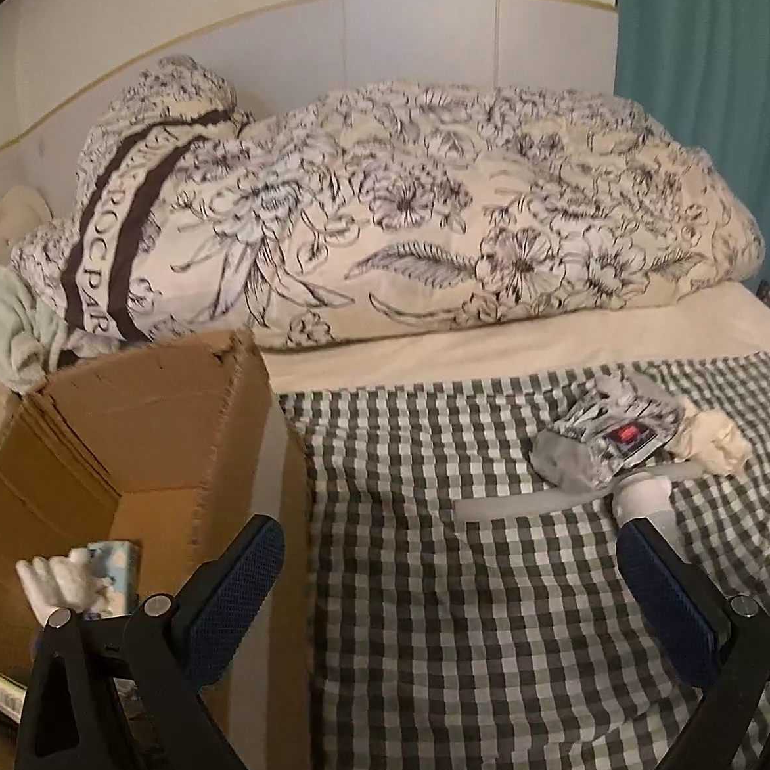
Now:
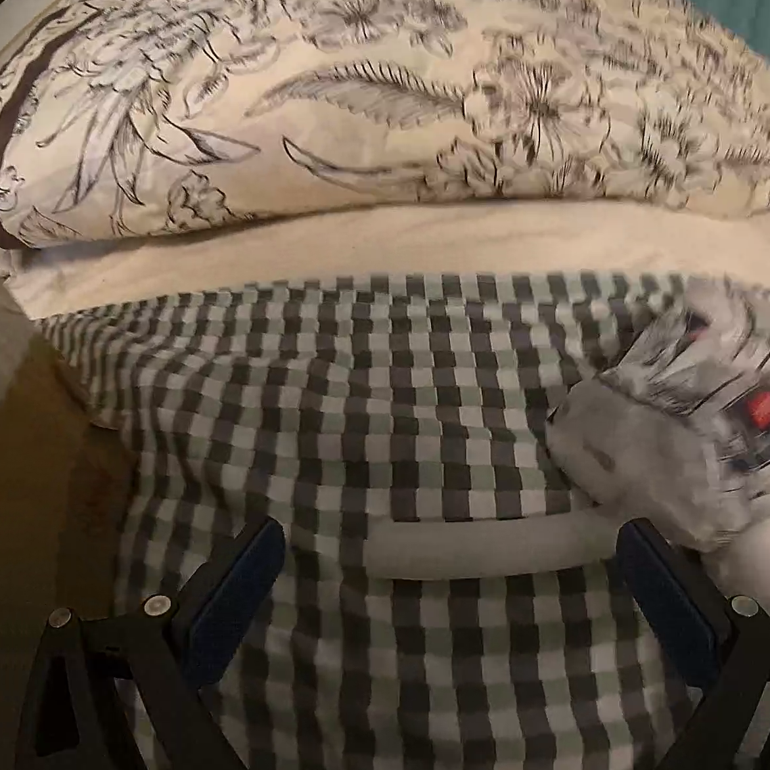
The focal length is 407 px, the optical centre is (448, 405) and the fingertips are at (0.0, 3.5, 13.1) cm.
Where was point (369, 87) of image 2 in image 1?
[419, 261]
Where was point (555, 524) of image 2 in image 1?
[538, 496]
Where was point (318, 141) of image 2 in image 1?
[390, 296]
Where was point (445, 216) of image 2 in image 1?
[468, 338]
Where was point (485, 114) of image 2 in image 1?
[488, 275]
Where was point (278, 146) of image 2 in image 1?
[366, 298]
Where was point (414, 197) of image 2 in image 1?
[448, 328]
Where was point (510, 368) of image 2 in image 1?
[511, 429]
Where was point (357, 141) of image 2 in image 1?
[414, 296]
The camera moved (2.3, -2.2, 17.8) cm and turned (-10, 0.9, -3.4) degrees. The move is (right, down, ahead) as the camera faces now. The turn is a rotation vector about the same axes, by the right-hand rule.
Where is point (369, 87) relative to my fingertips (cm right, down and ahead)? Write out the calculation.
Same point in image 1: (419, 261)
Lens distortion: too large to triangulate
Estimated depth ≈ 18.9 cm
Right of the camera ≈ -4.9 cm
Down from the camera ≈ -19.6 cm
From the fingertips = (right, down, depth) − fingertips = (-4.9, -19.6, 18.9) − (0.0, 3.5, 13.1) = (-4.9, -23.1, 5.8) cm
Is that point where the fingertips would close? no
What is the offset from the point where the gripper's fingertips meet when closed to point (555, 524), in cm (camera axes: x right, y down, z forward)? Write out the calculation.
Same point in image 1: (538, 496)
Lens distortion: small
With the camera's turn undone = (538, 496) rotated by (10, -0.9, 3.4) degrees = (526, 428)
Disparity in y = 428 − 524 = -96 px
Pixels from centre = 428 − 405 = 23 px
Depth = (focal length × move down − pixels from centre × move ahead) ÷ disparity = (407 × (-2.2) − 23 × 17.8) ÷ (-96) = (-895.4 − 409.4) ÷ (-96) = -1304.8 ÷ (-96) = 13.6 cm
Right of the camera ≈ 3.7 cm
Down from the camera ≈ 4.2 cm
From the fingertips = (right, down, depth) − fingertips = (3.7, 4.2, 13.6) − (0.0, 3.5, 13.1) = (3.7, 0.7, 0.5) cm
Is that point where the fingertips would close? maybe
